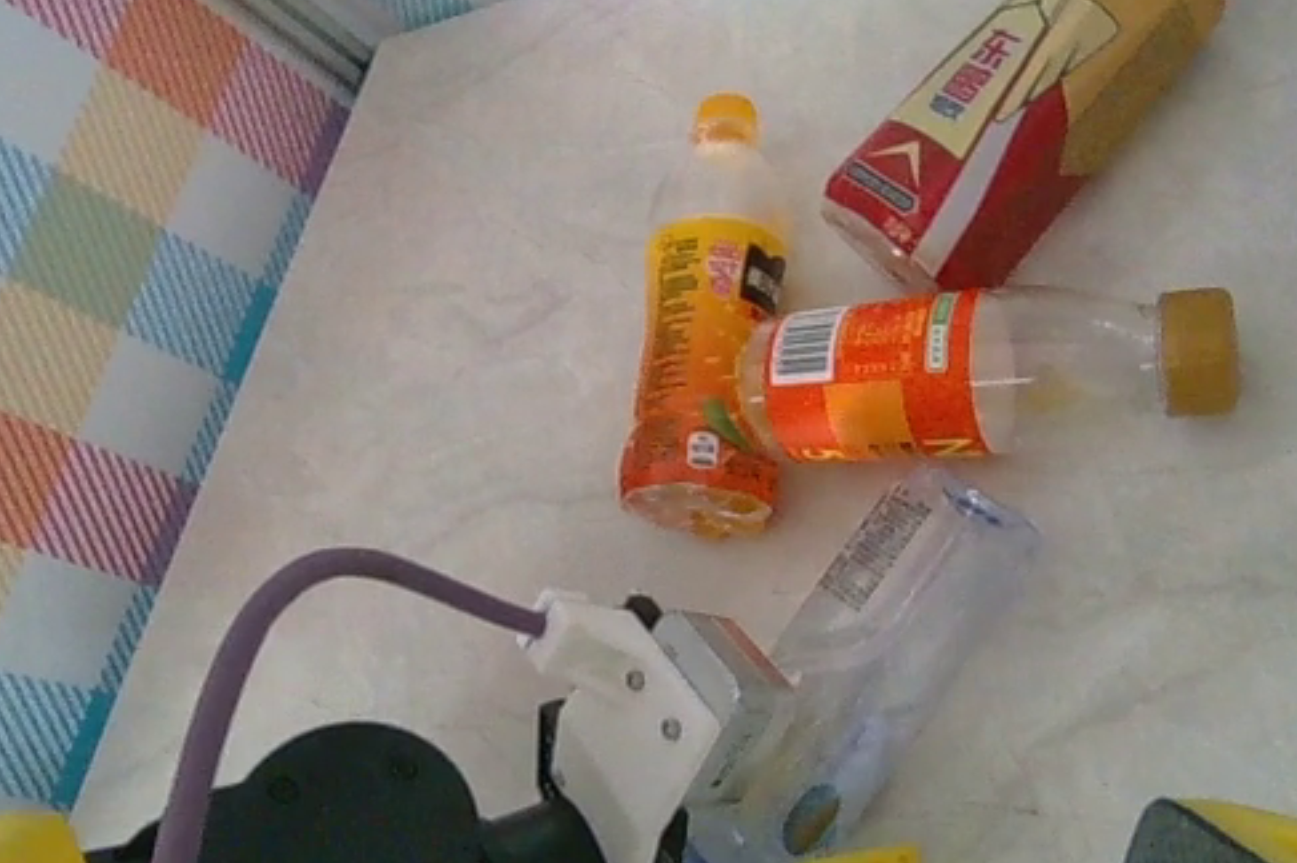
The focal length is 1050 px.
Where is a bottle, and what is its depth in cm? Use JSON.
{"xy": [949, 195], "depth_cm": 36.4}
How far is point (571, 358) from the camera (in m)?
0.556
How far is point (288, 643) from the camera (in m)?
0.632
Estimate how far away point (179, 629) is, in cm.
71.9
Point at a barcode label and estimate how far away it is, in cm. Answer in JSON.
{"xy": [805, 344], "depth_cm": 37.9}
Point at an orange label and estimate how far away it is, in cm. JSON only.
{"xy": [864, 382], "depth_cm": 36.3}
